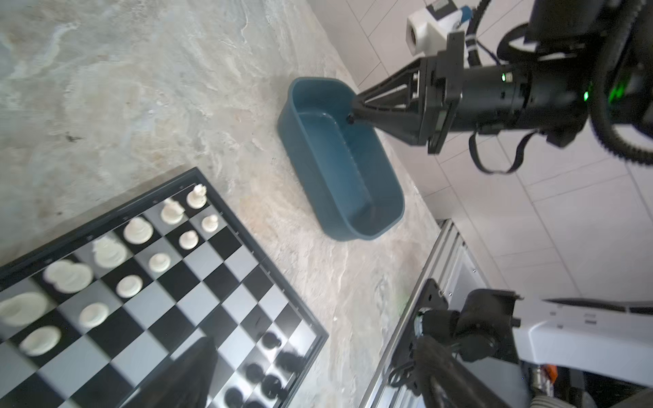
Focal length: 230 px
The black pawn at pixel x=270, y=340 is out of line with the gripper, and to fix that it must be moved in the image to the right.
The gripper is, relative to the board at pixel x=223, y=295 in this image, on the right.
